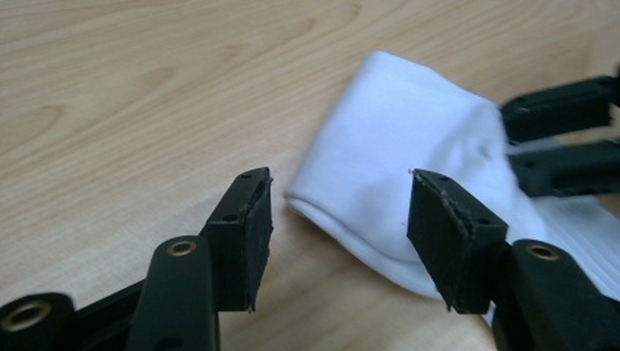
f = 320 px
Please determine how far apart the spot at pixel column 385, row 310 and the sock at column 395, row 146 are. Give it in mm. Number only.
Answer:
60
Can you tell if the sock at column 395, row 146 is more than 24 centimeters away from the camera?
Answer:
no
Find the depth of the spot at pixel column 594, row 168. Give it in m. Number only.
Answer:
0.113
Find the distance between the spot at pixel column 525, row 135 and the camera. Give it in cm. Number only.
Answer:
14.2
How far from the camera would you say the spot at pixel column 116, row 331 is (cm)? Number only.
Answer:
5.7
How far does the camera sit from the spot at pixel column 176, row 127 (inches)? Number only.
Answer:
5.5
